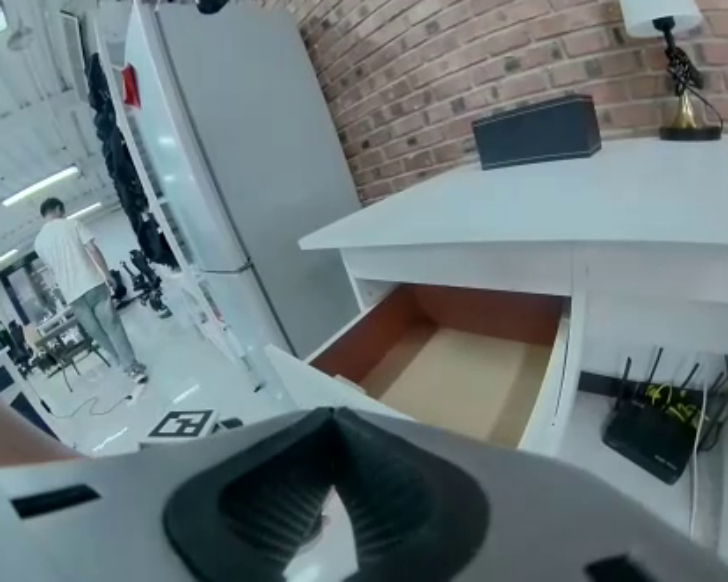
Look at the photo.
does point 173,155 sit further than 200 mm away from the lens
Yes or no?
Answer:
yes
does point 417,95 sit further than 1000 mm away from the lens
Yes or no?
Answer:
no
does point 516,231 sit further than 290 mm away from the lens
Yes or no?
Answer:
no
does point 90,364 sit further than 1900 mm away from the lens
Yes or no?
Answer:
yes
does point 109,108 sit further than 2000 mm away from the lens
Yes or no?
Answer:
no
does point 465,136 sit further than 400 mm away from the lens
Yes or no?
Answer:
yes
